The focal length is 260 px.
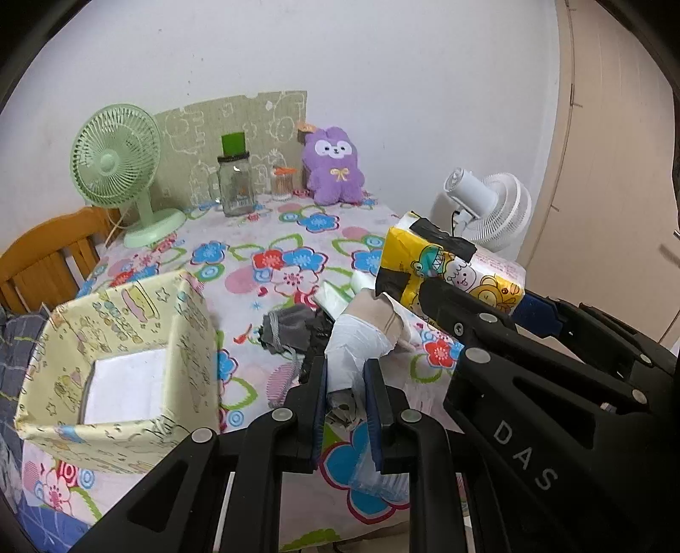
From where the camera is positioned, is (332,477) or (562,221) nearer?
(332,477)

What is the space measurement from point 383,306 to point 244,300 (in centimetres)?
23.4

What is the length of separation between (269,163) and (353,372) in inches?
26.02

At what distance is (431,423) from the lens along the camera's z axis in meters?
0.07

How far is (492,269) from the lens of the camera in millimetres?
106

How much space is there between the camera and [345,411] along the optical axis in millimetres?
104

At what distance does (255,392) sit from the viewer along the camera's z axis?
0.753 feet

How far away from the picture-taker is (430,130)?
2.184 feet

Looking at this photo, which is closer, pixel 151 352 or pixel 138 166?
pixel 151 352

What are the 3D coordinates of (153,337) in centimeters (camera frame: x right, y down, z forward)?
(-20.8, 4.4, 23.0)

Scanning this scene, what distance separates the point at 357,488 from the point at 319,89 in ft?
2.53

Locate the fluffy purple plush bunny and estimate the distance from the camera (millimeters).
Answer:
[335,166], 552 millimeters

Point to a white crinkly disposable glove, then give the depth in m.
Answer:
(357,345), 0.128 m

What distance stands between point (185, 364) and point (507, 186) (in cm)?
85.8

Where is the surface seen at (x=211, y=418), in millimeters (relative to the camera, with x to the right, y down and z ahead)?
(-102, 94, 169)

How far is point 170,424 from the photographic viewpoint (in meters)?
0.11

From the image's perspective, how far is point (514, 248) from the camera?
108.8 centimetres

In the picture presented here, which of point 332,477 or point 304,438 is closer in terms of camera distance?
point 304,438

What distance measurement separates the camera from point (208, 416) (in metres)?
0.17
